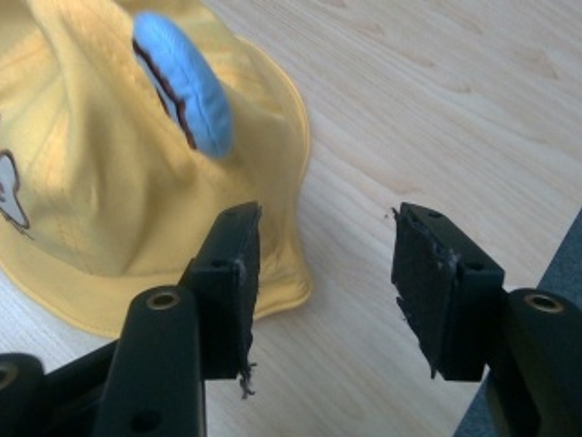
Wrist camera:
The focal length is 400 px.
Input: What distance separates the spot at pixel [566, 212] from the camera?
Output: About 10.5 inches.
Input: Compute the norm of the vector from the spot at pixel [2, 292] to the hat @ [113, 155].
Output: About 5.5 inches.
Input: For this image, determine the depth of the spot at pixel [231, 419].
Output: About 7.9 inches.
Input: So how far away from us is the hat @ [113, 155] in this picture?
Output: About 5.2 inches.
